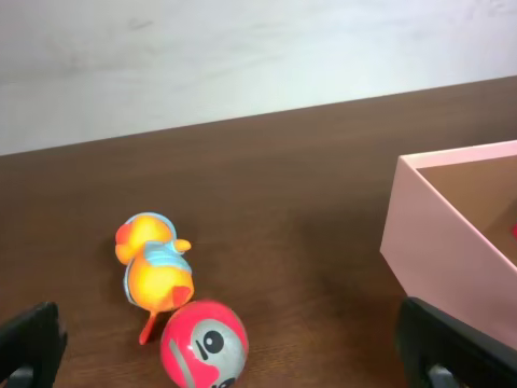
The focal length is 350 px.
How much should the hand move in the plane at right angles to the fingers to point right at the red ball at (205, 344)? Roughly is fine. -> Left: 1 inch, then down: 4 inches
With 2 inches more along my pointing direction, would I still be short of the red ball at (205, 344)? Answer yes or no. -> Yes
